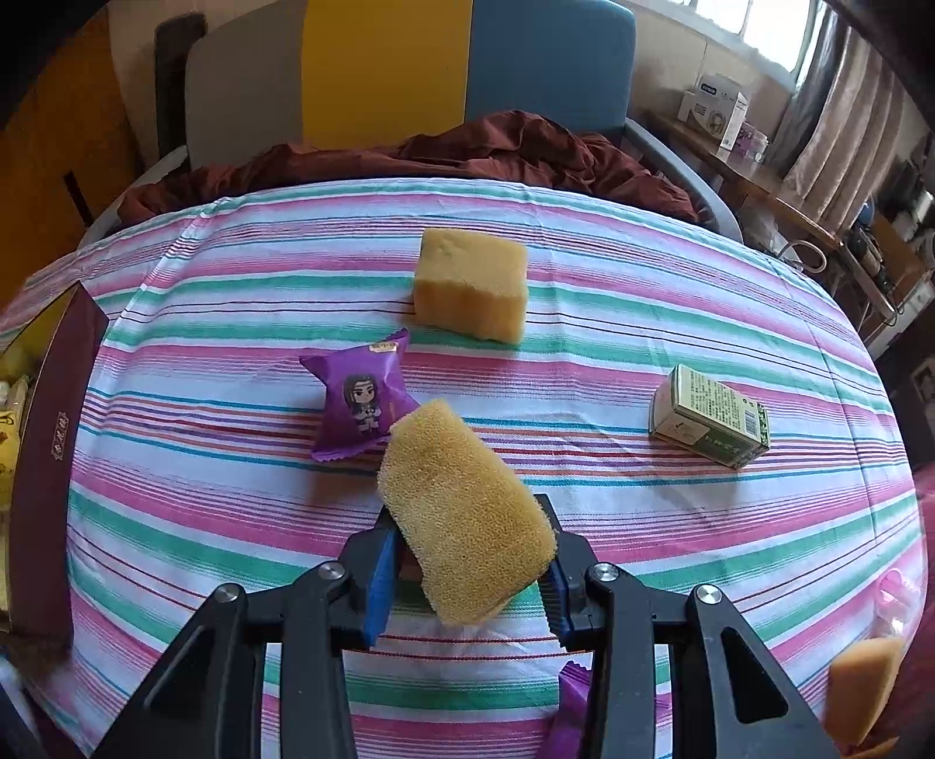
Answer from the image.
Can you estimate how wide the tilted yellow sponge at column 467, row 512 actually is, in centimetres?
3.6 centimetres
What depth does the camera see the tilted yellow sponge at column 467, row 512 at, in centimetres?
9.2 centimetres
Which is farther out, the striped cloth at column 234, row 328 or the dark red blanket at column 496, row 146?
the dark red blanket
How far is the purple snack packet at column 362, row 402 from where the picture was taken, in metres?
0.141 metres
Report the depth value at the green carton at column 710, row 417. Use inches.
5.9 inches
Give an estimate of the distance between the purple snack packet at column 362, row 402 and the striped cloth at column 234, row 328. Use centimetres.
12.5 centimetres
